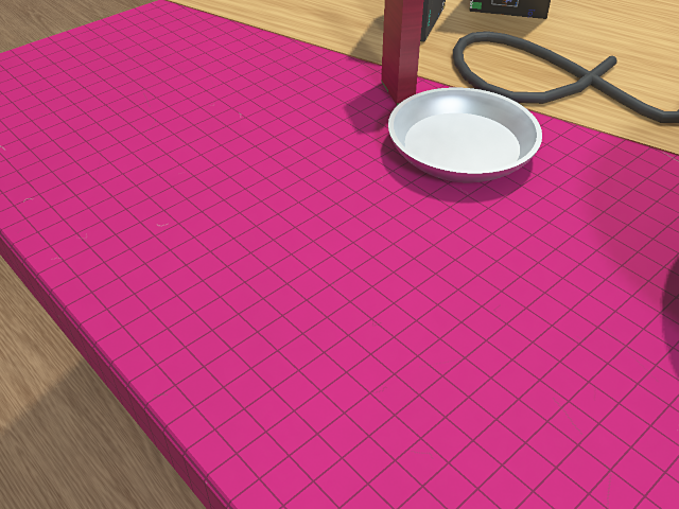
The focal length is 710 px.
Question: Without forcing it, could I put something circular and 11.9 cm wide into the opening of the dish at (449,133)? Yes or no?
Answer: no

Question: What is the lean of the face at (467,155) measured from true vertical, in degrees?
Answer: 90 deg

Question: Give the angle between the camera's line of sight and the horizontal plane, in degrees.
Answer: 44 deg

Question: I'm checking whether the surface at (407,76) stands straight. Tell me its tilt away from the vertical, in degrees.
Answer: 0 deg

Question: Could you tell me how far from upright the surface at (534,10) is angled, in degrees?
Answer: 0 deg

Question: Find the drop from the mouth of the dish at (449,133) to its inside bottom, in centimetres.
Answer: 1.0 cm

